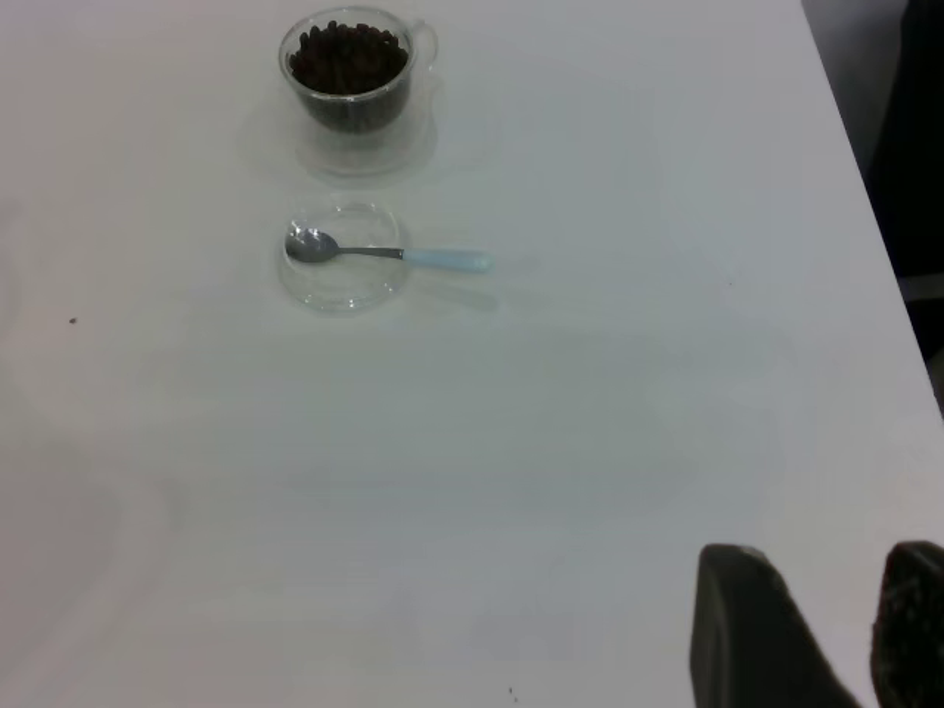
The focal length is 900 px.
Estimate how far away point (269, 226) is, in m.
0.599
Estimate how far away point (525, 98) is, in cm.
65.3
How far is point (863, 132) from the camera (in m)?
0.944
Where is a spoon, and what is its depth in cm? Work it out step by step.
Location: (306, 244)
Opposite edges: (284, 242), (486, 271)
Span in pixels = √((486 - 284)² + (271 - 242)²) = 204 px
Actual span ≈ 13.2 cm
Distance from the camera = focal length × actual span / span in pixels = 900 × 13.2 / 204 = 58.2 cm
